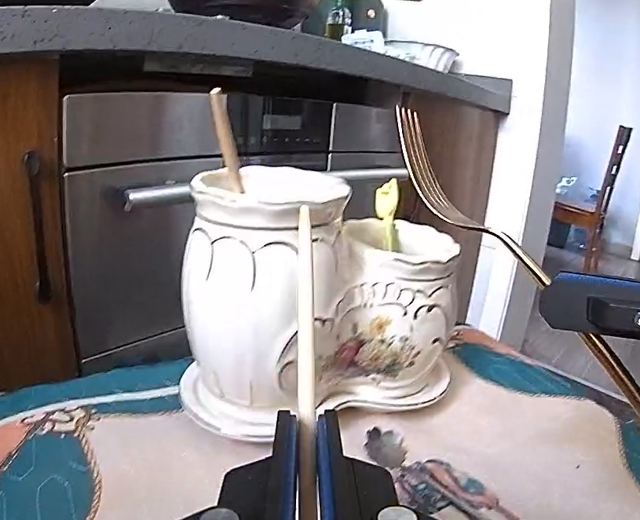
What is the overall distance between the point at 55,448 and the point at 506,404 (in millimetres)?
310

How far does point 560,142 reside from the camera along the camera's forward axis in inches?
48.21

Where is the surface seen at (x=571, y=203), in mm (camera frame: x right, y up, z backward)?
(1323, 326, -2303)

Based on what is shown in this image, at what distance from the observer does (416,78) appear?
772 millimetres

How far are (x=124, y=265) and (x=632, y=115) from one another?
3627 millimetres

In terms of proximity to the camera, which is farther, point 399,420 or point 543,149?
point 543,149

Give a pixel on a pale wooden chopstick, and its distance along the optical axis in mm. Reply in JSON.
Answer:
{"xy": [304, 306], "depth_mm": 162}

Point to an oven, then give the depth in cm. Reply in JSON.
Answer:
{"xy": [151, 188], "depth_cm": 46.0}

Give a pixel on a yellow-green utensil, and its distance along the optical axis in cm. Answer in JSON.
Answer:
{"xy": [389, 212], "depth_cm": 33.3}

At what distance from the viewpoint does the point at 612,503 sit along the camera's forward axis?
0.228 metres

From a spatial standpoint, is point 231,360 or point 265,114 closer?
point 231,360

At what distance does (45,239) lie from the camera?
421 millimetres

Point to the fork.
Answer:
(434, 181)

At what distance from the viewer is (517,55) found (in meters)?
1.057

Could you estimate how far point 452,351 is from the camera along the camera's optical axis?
40.4 centimetres

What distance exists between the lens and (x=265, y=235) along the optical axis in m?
0.226

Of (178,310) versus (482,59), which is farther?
(482,59)

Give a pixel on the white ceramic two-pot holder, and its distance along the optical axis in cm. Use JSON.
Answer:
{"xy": [245, 298], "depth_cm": 22.9}

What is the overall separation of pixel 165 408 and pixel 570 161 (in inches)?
145.48

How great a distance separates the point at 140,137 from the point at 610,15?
3715 millimetres

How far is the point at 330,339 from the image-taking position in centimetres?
25.3

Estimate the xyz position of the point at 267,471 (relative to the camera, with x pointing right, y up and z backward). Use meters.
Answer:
(-0.011, -0.043, -0.092)
